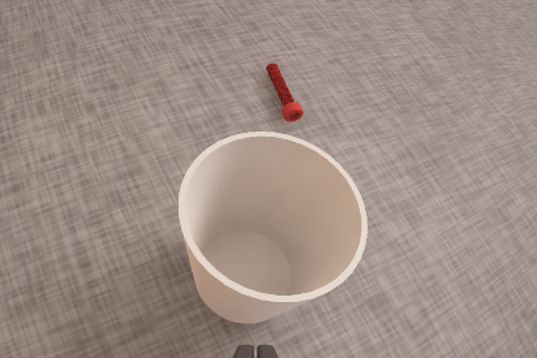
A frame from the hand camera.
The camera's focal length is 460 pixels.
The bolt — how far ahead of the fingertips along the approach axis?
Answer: approx. 9.7 in
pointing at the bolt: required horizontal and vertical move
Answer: 1.0 in to the right, 0.0 in up
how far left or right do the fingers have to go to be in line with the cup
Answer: 0.4 in to the right
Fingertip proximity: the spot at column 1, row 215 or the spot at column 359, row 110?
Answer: the spot at column 1, row 215
